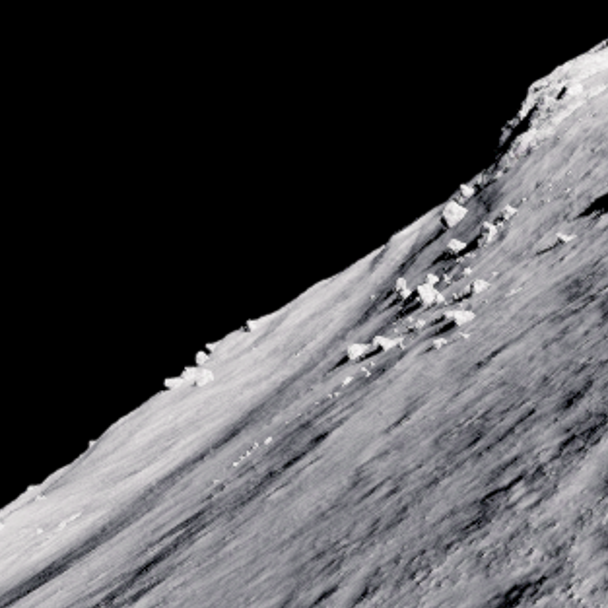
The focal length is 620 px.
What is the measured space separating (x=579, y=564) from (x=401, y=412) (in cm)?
1350

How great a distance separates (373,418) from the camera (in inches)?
898

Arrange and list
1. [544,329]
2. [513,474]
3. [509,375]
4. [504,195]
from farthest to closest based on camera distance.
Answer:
[504,195]
[544,329]
[509,375]
[513,474]

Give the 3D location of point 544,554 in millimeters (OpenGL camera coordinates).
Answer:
(3125, -3296, -8192)

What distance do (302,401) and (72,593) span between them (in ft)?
66.3

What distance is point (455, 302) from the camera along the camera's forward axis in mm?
40392

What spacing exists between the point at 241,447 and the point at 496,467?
2893 cm

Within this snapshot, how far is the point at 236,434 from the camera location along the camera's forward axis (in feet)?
166

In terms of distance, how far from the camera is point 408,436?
694 inches

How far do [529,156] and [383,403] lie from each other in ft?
207

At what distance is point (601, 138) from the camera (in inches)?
2372

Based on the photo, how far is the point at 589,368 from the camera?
14.1 metres

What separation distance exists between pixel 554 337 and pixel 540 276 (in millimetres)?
12824

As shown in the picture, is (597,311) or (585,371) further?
(597,311)

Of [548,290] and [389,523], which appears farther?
[548,290]

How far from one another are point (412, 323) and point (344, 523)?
30.9m

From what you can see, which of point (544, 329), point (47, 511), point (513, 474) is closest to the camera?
point (513, 474)

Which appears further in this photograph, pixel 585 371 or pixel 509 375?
pixel 509 375

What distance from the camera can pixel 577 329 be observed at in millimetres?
17750

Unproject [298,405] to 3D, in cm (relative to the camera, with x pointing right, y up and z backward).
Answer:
(-46, -690, -4148)

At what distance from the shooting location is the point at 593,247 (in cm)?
2929

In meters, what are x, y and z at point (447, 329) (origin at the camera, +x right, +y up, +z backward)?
(7.37, -1.42, -32.54)

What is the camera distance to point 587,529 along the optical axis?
26.8 feet
